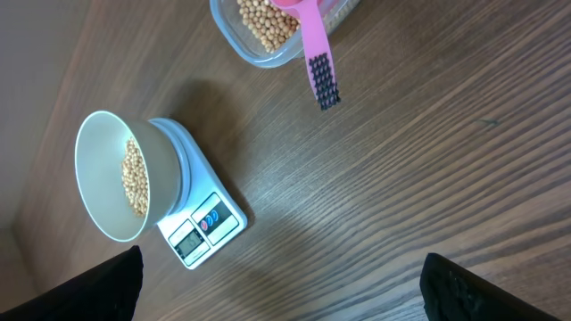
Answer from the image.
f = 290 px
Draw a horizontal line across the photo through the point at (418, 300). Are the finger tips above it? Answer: yes
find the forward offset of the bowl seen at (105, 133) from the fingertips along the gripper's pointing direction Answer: 30.3 centimetres
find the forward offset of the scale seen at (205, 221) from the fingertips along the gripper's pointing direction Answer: 25.7 centimetres
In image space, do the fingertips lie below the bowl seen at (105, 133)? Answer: yes
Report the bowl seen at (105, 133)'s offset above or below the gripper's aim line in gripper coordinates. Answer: down by 6.0 centimetres
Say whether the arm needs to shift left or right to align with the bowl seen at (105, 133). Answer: left
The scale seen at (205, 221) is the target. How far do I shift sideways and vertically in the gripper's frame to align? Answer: left by 10.9 centimetres; down by 17.4 centimetres
